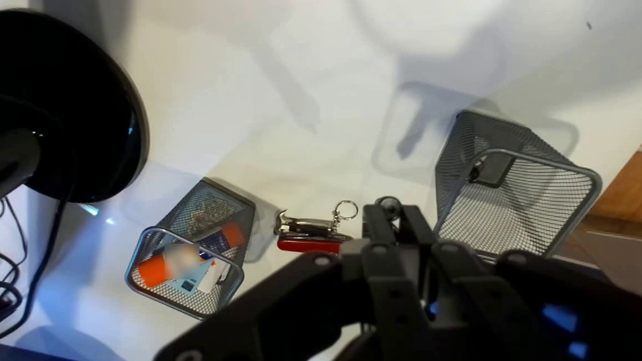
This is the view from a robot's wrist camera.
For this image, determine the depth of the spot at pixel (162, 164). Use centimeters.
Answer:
Roughly 45.0 centimeters from the viewpoint.
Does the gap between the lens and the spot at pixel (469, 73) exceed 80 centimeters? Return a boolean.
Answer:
False
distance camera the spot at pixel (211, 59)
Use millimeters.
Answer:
It's about 382 millimeters away.
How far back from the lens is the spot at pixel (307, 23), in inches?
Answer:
Estimated at 14.1 inches.
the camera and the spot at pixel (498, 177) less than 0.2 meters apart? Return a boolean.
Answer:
False
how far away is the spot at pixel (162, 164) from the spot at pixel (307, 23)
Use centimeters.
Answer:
Close to 22.2 centimeters.
